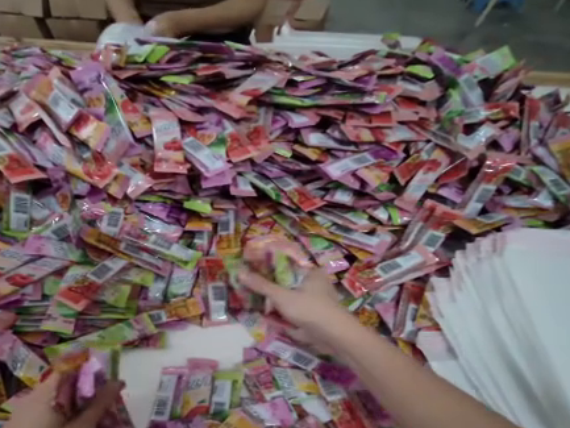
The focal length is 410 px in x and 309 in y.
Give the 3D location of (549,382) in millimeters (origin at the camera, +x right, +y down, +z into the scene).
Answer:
(235, 204, 398)

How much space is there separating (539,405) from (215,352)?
1.012 feet

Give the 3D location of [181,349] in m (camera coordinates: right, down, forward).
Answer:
(-0.114, 0.200, 0.426)

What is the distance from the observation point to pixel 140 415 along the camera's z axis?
1.183 feet

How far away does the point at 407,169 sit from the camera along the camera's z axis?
58.0 centimetres

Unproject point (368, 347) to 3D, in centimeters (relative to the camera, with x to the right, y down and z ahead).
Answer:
(6.2, 13.4, 31.2)

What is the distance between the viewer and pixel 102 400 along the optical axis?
277mm

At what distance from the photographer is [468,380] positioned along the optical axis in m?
0.428

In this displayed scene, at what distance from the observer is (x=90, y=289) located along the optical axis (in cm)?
39.5

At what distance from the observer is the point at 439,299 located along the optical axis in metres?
0.498

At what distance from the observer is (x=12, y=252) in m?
0.395

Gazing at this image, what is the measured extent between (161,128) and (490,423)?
44.4 cm

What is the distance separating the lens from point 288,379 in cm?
40.4

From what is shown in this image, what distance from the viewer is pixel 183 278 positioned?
1.586ft
